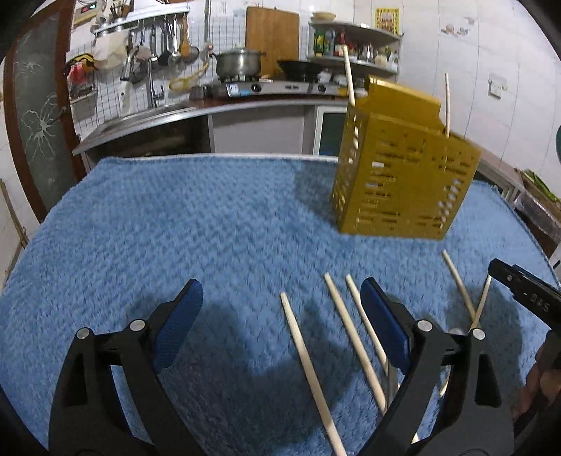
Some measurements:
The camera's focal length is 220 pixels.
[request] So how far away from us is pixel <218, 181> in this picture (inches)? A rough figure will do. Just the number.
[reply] 12
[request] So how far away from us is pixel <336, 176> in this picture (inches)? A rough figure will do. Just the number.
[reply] 10
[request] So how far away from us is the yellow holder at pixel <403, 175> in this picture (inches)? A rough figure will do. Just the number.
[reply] 7
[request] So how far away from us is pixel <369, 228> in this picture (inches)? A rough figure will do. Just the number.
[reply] 9
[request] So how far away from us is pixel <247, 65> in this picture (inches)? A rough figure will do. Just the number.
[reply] 34
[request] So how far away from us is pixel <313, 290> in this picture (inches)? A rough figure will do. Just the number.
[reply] 7
